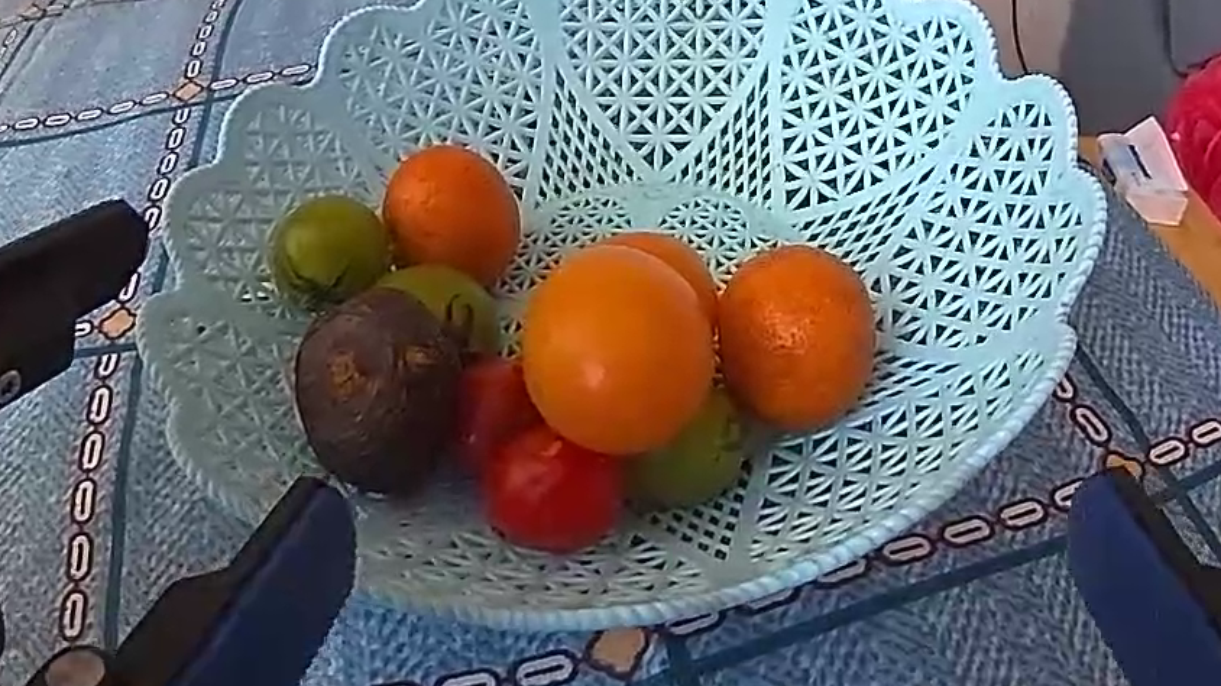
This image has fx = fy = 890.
For a two-finger grasp, how wide is the largest orange near (611,333)? Tell me briefly. Answer: Something like 34 millimeters.
Which is the closer of the two, the largest orange near (611,333) or the pale blue lattice basket? Tell me briefly. Answer: Should be the largest orange.
Exceeds 14 millimeters in width: the red tomato near (554,497)? Yes or no? Answer: Yes
